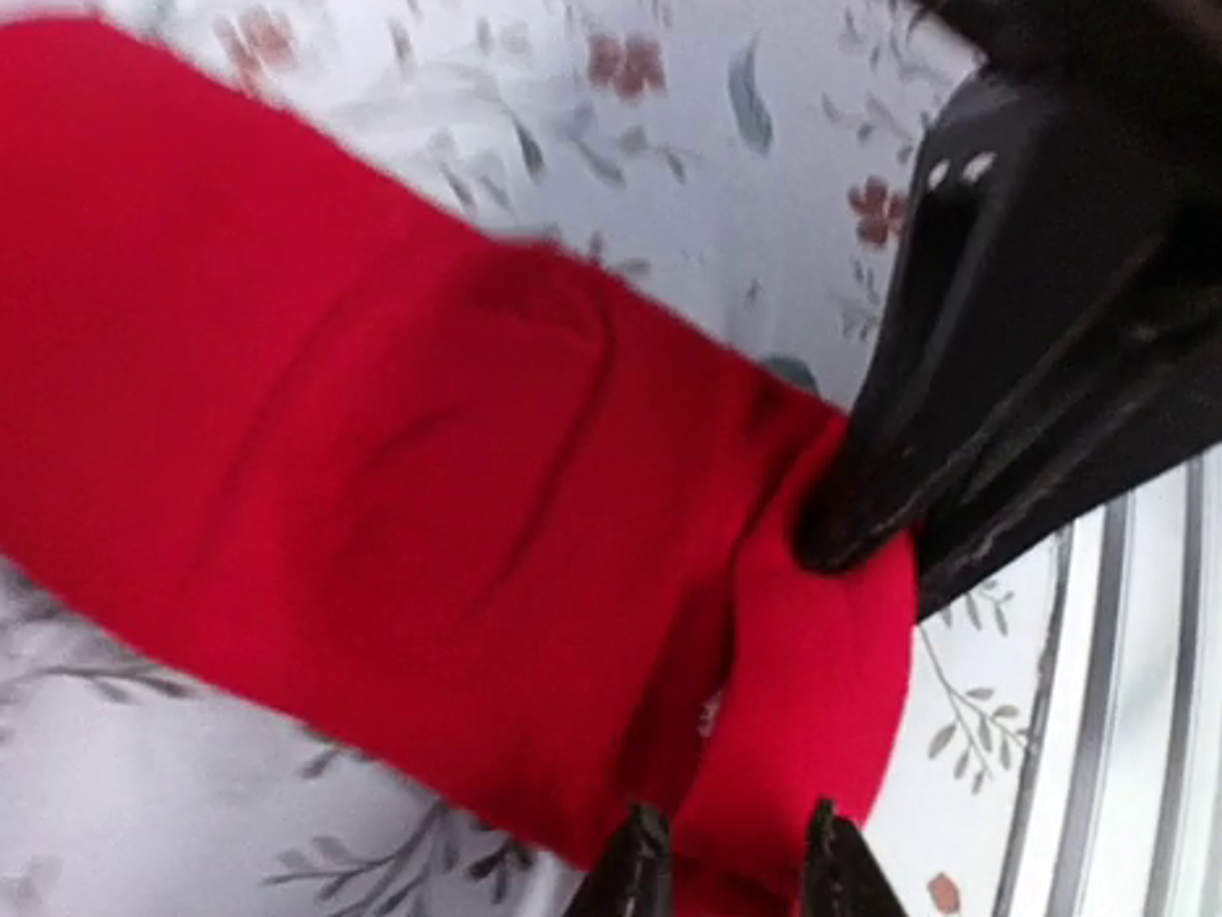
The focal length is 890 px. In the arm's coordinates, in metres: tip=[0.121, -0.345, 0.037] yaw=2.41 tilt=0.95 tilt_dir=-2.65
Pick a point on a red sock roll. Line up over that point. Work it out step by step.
Red sock roll: at (372, 463)
Going straight down, the gripper lands at: (706, 846)
Offset right in the picture ≈ -0.045 m
Offset up in the picture ≈ 0.048 m
Picture right, in the arm's axes = (cos(yaw), sin(yaw)) = (cos(2.41), sin(2.41)) = (-0.744, 0.668)
Picture up, in the arm's axes = (-sin(yaw), cos(yaw)) = (-0.668, -0.744)
Move = offset right × picture right + offset up × picture up = -0.045 × (-0.744, 0.668) + 0.048 × (-0.668, -0.744) = (0.001, -0.066) m
Target = tip + move = (0.121, -0.345) + (0.001, -0.066) = (0.122, -0.411) m
Length of the move = √(0.001² + (-0.066)²) = 0.066 m
Lined up already (within 0.02 m)? 0.066 ≥ 0.02, so no
